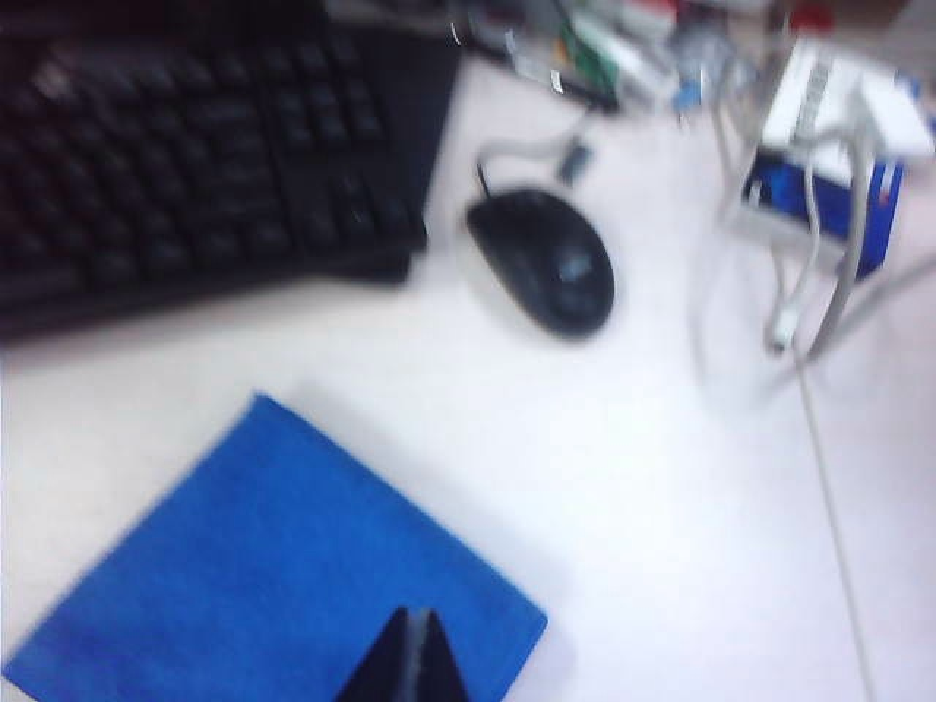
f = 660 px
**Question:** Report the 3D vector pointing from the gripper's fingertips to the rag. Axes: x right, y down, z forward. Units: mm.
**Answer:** (-77, 57, 192)

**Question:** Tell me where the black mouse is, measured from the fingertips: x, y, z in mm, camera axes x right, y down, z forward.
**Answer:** (44, -87, 264)

